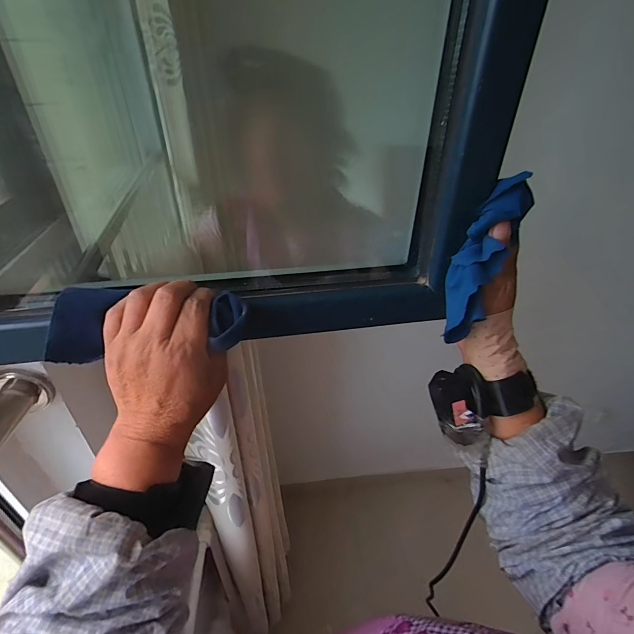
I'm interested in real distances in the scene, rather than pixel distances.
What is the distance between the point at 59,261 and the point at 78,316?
0.400m

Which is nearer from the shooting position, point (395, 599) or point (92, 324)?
point (92, 324)

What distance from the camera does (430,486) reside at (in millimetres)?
1217

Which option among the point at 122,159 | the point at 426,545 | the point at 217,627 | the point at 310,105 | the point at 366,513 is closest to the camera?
the point at 310,105

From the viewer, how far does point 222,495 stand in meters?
0.701

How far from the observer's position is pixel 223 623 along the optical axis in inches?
38.88

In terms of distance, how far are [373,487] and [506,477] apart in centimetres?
114.5

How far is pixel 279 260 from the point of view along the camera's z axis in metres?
0.663

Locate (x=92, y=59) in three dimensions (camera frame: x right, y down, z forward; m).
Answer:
(-0.921, -1.053, 1.431)

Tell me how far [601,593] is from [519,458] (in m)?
0.101

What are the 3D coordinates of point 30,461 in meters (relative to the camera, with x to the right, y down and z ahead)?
(-0.393, 0.198, 0.480)

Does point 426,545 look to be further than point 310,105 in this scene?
Yes

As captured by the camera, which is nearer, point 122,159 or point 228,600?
point 228,600

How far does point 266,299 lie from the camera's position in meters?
0.332

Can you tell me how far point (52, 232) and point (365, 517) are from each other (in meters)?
1.359

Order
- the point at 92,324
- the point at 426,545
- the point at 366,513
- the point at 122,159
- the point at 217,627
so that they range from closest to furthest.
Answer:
the point at 92,324 < the point at 217,627 < the point at 426,545 < the point at 366,513 < the point at 122,159

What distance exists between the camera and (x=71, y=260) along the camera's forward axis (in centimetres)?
60.8

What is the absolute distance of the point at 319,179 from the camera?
739mm

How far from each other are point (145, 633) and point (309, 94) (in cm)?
80.1

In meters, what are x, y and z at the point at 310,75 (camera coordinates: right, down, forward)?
(-0.012, -0.472, 0.685)

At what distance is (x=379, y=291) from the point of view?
34.4cm

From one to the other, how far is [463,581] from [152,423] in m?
1.216

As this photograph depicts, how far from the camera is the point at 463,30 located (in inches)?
10.19
